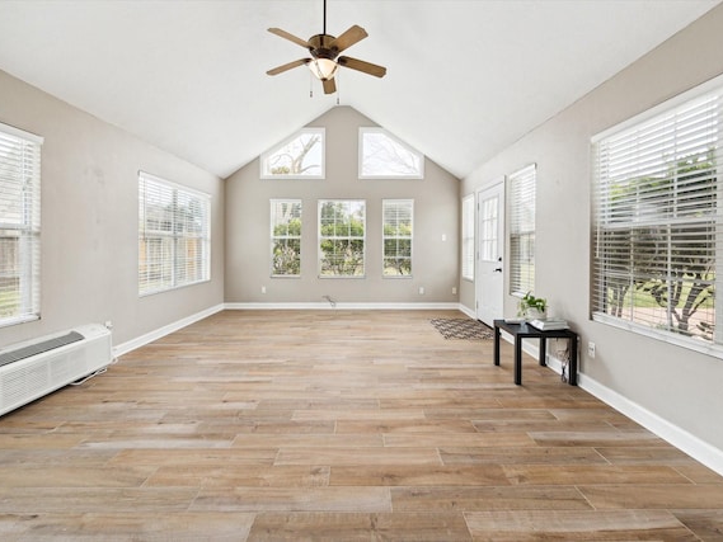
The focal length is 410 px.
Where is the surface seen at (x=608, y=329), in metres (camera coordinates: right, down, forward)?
(1.82, 0.43, 3.03)

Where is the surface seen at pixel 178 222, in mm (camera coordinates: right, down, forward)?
(-2585, -683, 5934)

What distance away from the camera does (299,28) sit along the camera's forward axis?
4388mm

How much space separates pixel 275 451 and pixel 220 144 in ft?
16.2

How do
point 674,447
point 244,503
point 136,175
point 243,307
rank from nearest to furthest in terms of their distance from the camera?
point 244,503, point 674,447, point 136,175, point 243,307

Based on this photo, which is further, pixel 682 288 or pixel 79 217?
pixel 79 217

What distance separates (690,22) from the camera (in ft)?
7.38

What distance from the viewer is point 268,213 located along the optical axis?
7.77m

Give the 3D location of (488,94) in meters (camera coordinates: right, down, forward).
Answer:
(1.28, -1.77, 4.14)

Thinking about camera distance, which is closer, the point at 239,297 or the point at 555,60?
the point at 555,60

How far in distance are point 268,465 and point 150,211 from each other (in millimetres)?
4059

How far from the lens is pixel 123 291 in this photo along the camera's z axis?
458 centimetres

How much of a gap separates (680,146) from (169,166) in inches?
216

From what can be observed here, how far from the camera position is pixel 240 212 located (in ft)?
25.5

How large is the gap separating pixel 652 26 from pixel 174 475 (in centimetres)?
361

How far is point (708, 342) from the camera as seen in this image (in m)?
2.18

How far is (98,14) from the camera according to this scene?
2879 mm

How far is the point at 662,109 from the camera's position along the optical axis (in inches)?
97.3

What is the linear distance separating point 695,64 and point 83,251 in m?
4.83

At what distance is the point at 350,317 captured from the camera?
268 inches

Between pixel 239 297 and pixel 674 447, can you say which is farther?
pixel 239 297

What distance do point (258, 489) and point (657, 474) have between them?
1970mm

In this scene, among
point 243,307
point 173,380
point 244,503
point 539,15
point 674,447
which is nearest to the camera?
point 244,503
